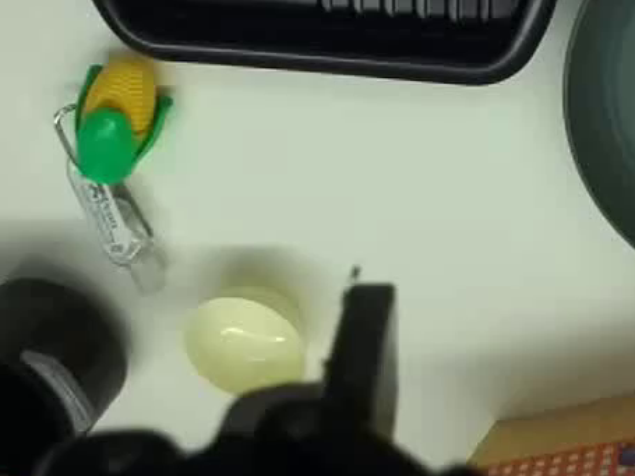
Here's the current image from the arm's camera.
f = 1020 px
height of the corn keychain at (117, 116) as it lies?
0.043 m
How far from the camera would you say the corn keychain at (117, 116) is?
0.568 m
